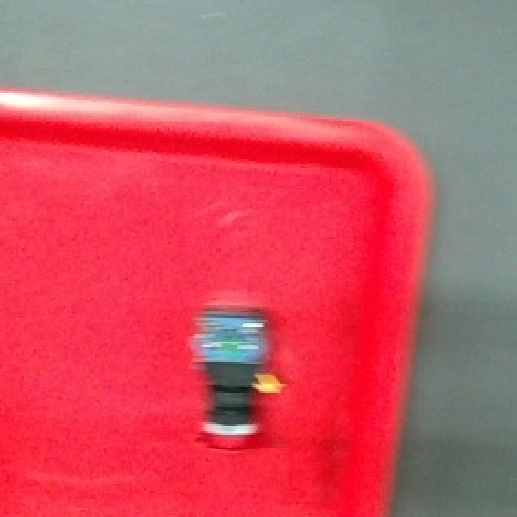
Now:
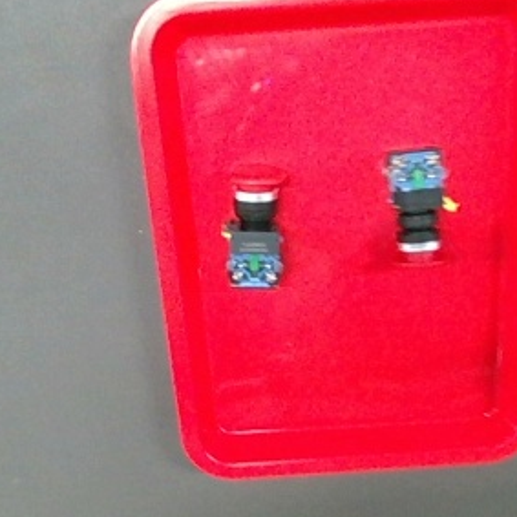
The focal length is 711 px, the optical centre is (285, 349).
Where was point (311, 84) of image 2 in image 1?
[118, 216]
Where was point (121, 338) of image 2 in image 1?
out of view
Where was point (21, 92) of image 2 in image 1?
out of view
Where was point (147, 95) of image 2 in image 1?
out of view
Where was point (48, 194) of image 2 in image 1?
out of view
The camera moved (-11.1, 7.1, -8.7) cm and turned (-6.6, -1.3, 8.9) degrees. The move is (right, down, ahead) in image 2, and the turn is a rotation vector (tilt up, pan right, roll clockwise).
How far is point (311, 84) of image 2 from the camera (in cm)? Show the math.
Match in image 1: (118, 216)
Lens distortion: small
With the camera's turn undone = (118, 216) rotated by (6.6, 1.3, -8.9) degrees = (105, 157)
Parallax in x = 105 - 311 = -206 px
Pixels from centre = 105 - 285 = -180 px
Depth = (focal length · move right - pixels from centre · move ahead) / parallax = (711 · (-11.1) - (-180) · (-8.7)) / (-206) = (-7892.1 - 1566) / (-206) = -9458.1 / (-206) = 45.9 cm
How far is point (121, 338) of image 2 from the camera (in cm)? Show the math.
Match in image 1: out of view, so can't triangulate
Depth ≈ 52.1 cm
